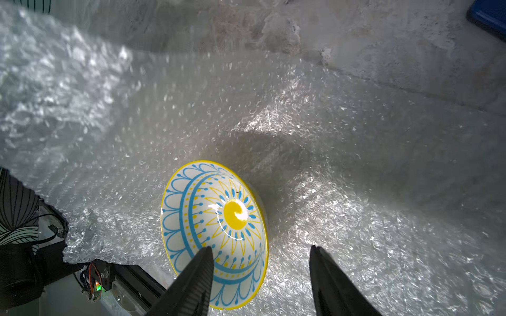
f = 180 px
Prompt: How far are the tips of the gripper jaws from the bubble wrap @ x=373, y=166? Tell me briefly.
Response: Roughly 11.9 cm.

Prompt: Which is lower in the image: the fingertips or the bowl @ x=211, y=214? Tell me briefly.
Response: The fingertips are lower in the image.

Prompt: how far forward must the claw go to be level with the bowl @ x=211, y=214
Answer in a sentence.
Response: That'd be 7.7 cm.

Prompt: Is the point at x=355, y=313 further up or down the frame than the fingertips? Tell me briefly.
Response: In the frame, the point at x=355, y=313 appears further down.

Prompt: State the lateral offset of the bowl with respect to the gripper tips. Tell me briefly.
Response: 4.7 cm left or so.

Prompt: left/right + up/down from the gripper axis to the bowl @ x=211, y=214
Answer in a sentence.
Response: Move the gripper 4.7 cm left and 4.5 cm down.

